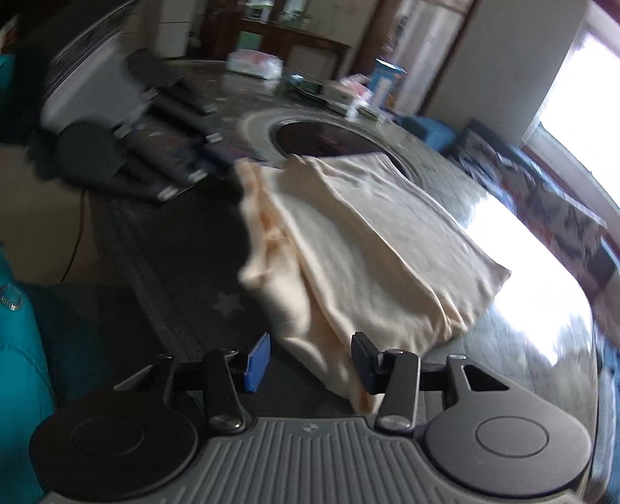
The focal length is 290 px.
Say how far the spot at pixel (x=302, y=180) is from the spot at pixel (x=150, y=442). Measure in inches.
=> 10.8 inches
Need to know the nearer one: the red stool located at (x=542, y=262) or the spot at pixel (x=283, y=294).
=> I don't see any red stool in this image.
Do you have the round dark inset in sight? Return a boolean.
=> true
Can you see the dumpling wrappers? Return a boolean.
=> false
